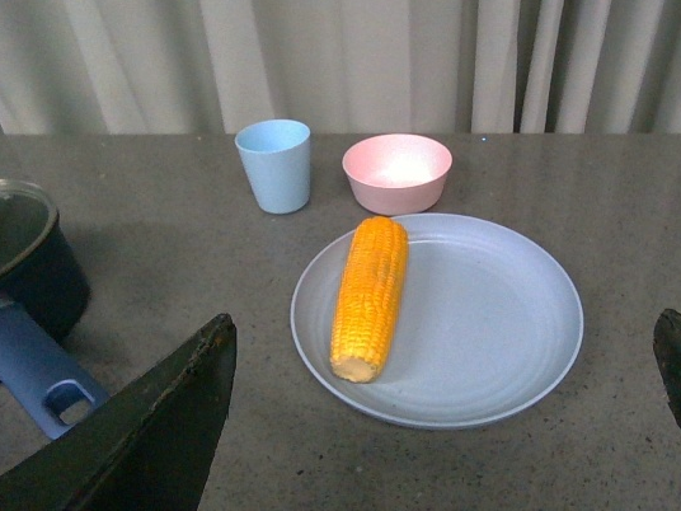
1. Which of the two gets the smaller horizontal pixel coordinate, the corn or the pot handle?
the pot handle
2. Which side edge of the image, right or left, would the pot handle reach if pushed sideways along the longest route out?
right
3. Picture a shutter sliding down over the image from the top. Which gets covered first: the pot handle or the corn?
the corn
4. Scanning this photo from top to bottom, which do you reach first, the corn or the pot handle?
the corn
